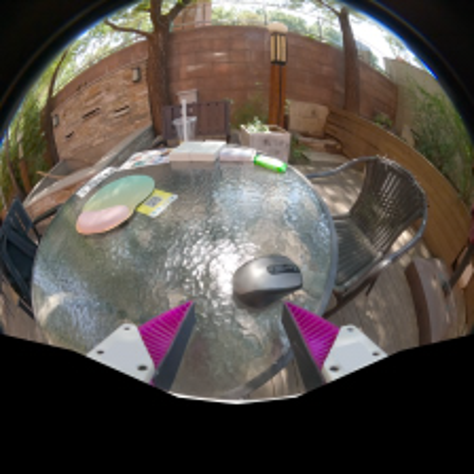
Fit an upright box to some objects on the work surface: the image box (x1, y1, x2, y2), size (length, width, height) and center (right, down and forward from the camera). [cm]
- gray computer mouse: [233, 254, 303, 307]; [8.7, 5.3, 3.2]; [3.8, 5.7, 22.9] cm

